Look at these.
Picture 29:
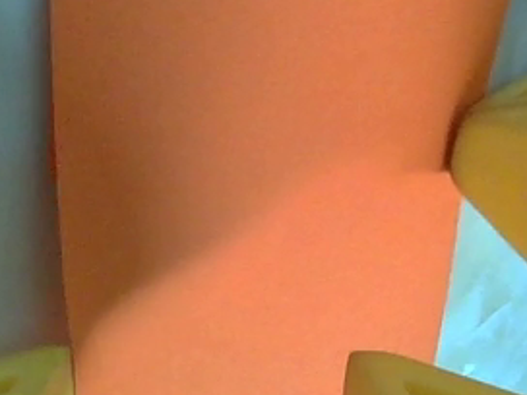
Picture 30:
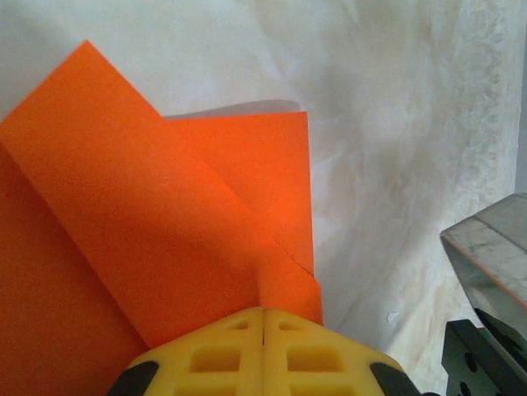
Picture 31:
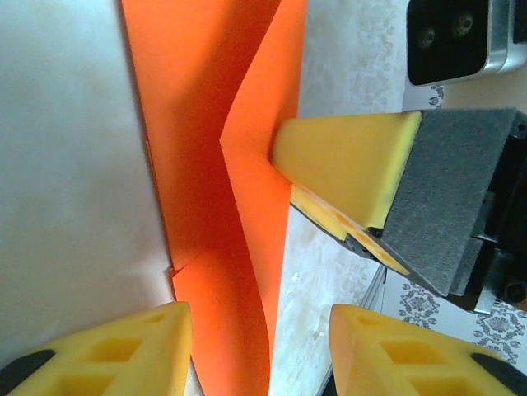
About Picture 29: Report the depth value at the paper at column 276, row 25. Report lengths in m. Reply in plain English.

The camera sees the paper at column 276, row 25 at a depth of 0.106m.

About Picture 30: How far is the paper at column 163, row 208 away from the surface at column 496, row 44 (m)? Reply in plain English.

A straight line from the paper at column 163, row 208 to the surface at column 496, row 44 would be 0.368m long.

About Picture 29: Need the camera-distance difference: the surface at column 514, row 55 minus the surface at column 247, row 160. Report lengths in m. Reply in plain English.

The surface at column 514, row 55 is more remote from the camera than the surface at column 247, row 160 by 0.046m.

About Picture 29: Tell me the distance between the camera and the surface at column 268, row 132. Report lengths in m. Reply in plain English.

The photo places the surface at column 268, row 132 at a depth of 0.113m.

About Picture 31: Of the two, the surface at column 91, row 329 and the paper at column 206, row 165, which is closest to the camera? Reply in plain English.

Measured from the camera, the closer of the surface at column 91, row 329 and the paper at column 206, row 165 is the surface at column 91, row 329.

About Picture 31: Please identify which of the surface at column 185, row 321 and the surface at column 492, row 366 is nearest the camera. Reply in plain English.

Of the surface at column 185, row 321 and the surface at column 492, row 366, the lower depth value goes to the surface at column 492, row 366.

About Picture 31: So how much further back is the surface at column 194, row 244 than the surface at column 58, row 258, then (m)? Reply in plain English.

The difference in camera distance, the surface at column 194, row 244 minus the surface at column 58, row 258, is 0.035m.

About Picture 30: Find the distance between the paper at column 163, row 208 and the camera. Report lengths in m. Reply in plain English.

Along the camera's viewing axis, the paper at column 163, row 208 is 0.066m out.

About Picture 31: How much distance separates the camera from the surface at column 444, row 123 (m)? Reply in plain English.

In camera coordinates, the surface at column 444, row 123 has a depth of 0.086m.

